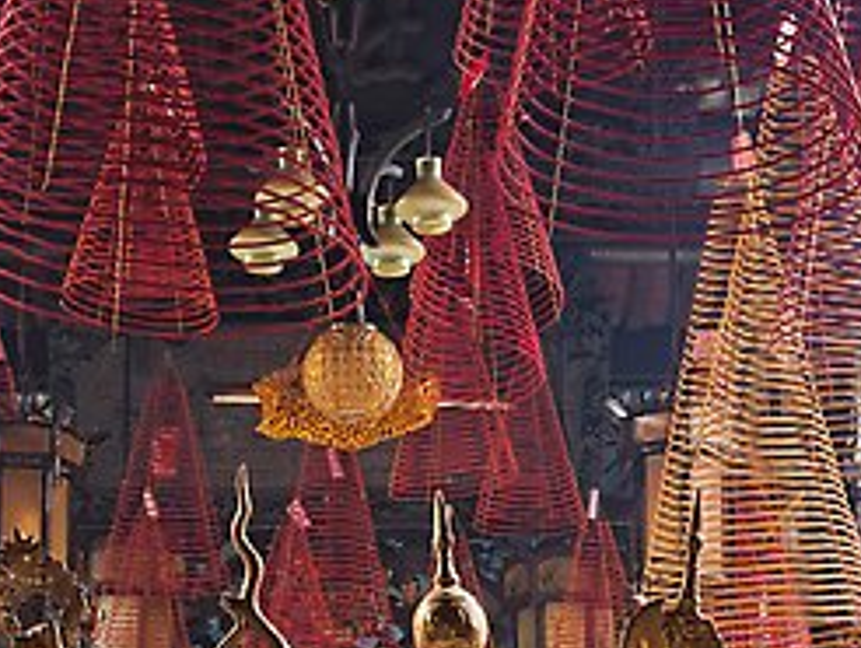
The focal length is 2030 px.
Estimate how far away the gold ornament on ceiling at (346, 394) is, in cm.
377.1
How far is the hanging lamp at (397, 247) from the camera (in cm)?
362.1
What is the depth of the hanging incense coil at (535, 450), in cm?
480.5
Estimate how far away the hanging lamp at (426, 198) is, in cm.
318.2
